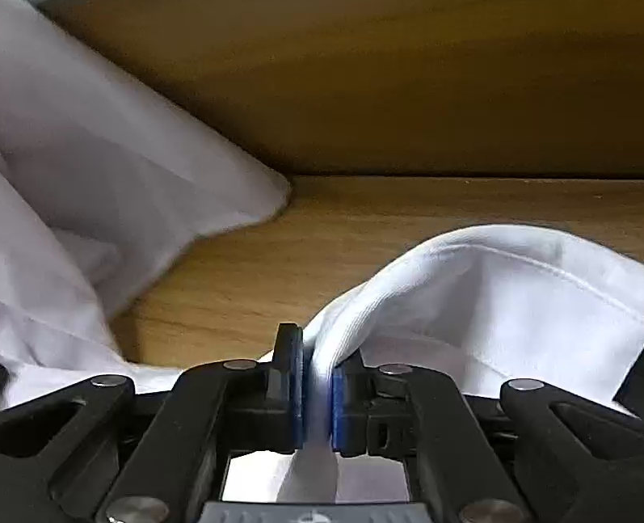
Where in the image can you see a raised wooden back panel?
[575, 15]

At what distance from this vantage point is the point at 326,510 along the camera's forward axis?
6.0cm

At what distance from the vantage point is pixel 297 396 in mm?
99

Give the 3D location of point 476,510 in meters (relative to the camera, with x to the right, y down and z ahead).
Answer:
(0.016, 0.027, 0.059)

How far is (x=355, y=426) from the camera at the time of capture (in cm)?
9.6

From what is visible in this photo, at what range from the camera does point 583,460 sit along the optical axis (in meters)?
0.07

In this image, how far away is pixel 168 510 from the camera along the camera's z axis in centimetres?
5.9

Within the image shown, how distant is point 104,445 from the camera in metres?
0.07

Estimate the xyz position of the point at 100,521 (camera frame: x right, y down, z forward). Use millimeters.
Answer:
(-23, 28, 56)

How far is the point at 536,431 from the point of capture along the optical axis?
2.93 inches

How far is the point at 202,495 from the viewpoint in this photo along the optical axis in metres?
0.06
